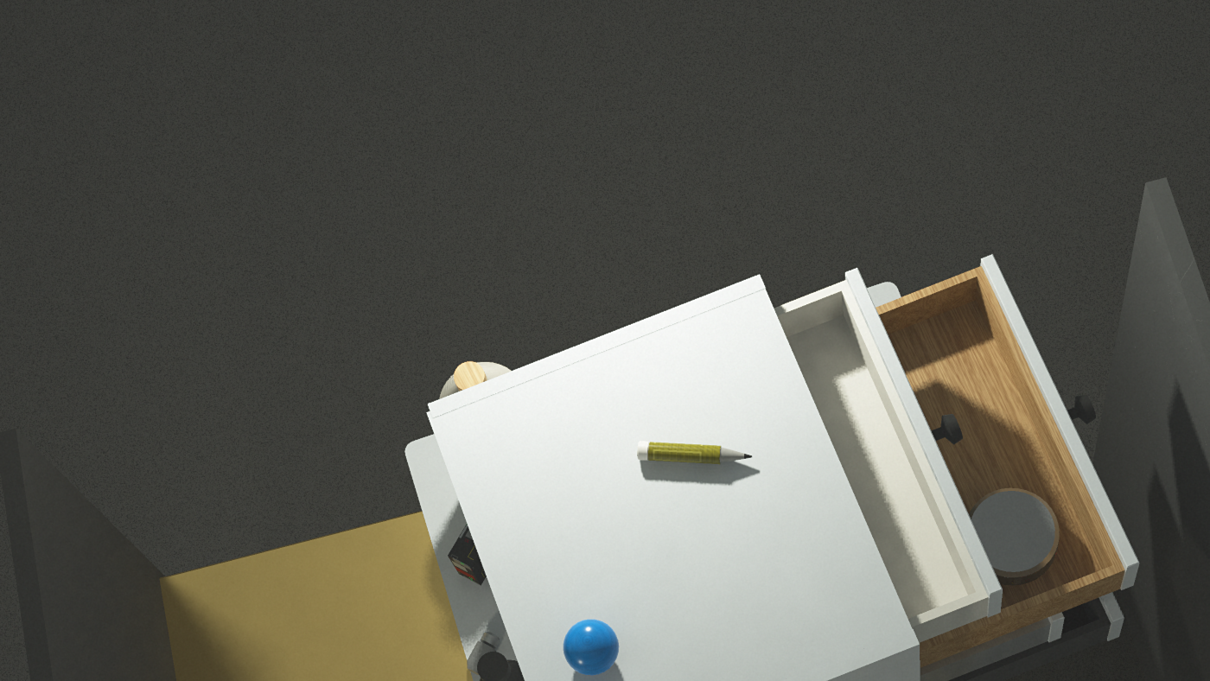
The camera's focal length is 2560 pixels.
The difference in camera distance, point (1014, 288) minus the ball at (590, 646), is 1.3 meters.
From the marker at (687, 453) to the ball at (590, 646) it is 0.2 meters.
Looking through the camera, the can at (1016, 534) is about 2.3 meters away.
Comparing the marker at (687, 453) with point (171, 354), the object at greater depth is point (171, 354).
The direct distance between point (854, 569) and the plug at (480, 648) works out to 0.6 meters.
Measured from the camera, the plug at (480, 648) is 2.7 meters away.
